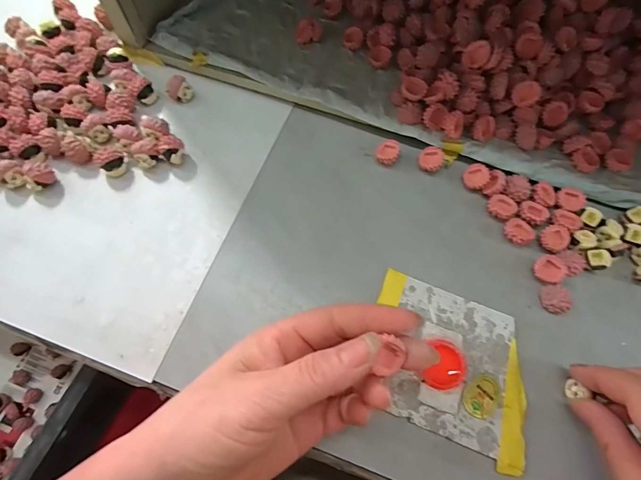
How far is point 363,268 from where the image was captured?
25.9 cm

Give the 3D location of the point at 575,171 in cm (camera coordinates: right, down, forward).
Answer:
(20.1, -5.4, 28.1)

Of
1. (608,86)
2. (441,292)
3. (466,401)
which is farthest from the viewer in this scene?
(608,86)

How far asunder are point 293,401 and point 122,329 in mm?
143

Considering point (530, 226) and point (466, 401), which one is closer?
point (466, 401)

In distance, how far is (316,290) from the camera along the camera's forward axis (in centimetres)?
25.2

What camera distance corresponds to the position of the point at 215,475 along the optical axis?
16.5 cm

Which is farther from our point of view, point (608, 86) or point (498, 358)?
point (608, 86)

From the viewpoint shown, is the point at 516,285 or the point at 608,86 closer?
the point at 516,285

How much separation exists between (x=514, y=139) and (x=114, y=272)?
32.2 cm

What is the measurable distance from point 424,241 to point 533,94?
0.466 ft

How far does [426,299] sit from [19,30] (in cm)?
41.7

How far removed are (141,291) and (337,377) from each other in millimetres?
160

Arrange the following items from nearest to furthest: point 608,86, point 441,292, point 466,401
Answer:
1. point 466,401
2. point 441,292
3. point 608,86

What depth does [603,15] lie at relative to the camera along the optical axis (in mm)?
287

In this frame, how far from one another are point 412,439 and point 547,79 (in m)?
0.288

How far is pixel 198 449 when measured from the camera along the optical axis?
158 mm

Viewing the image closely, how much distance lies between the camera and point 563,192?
0.278 meters

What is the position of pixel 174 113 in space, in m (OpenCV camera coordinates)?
(-0.127, -0.110, 0.309)

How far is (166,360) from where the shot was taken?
23.4 cm

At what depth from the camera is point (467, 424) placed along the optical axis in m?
0.222

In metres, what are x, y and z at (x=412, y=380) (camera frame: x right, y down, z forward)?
(0.059, 0.090, 0.227)

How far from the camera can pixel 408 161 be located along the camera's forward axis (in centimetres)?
29.4
